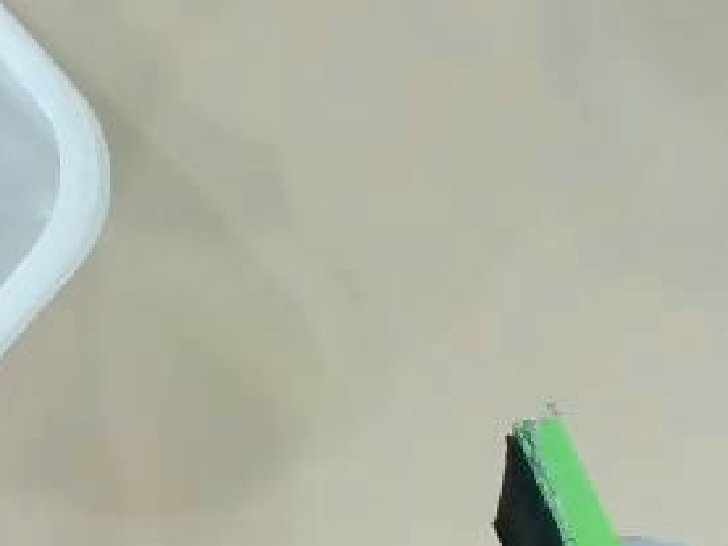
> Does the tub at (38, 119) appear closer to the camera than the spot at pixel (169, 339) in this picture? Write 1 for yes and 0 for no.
1
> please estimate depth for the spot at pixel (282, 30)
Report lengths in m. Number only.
0.353
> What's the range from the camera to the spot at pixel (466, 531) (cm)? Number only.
36.1
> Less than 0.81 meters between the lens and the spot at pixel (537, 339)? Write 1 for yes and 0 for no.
1
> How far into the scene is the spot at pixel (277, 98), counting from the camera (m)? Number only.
0.353
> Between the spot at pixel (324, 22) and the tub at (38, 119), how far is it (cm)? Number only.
14.4
